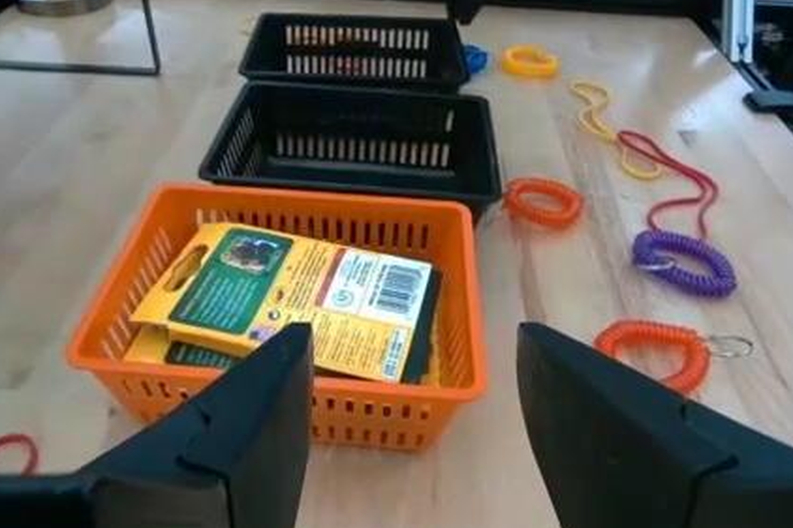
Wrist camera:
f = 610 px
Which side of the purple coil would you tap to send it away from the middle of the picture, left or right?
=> left
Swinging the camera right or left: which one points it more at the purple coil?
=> right
